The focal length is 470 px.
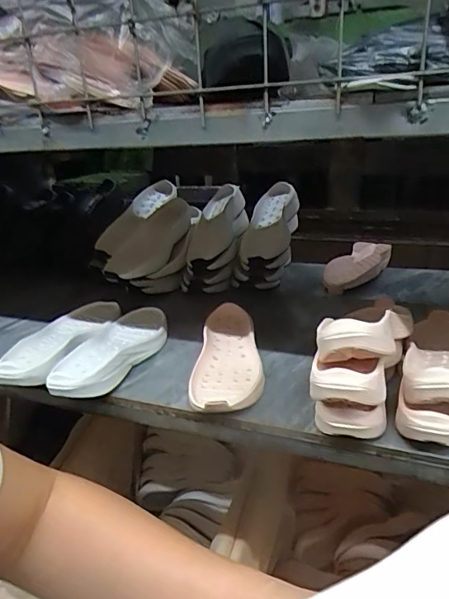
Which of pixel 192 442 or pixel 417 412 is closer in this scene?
pixel 417 412

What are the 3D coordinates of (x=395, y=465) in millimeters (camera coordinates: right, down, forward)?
(204, 198, 557)

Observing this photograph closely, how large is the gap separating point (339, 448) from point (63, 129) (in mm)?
510

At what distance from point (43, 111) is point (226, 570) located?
51.8cm

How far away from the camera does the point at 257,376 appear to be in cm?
67.9

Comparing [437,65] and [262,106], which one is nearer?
[437,65]

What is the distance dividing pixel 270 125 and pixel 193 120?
0.086 m

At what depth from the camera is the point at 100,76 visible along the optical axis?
52.8 cm

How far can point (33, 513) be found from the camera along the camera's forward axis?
32.9 cm

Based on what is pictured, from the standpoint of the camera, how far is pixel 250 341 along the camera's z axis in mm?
759

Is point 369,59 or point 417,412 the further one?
point 417,412

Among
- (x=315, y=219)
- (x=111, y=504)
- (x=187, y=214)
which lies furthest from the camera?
(x=315, y=219)

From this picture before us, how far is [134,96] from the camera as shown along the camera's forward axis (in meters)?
0.521

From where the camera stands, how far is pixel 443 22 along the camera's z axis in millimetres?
393

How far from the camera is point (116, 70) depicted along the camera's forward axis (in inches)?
20.96

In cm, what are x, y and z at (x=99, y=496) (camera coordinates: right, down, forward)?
(-9.7, 15.3, 36.3)

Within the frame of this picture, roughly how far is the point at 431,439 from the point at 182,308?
624 millimetres

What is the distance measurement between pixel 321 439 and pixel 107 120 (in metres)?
0.460

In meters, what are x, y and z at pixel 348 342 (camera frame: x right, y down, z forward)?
(0.133, 0.046, 0.500)

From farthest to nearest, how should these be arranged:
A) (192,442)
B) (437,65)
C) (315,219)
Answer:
(315,219)
(192,442)
(437,65)

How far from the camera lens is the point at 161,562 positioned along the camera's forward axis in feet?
1.057

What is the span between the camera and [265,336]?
101.8 cm

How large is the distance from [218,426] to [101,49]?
48.3cm
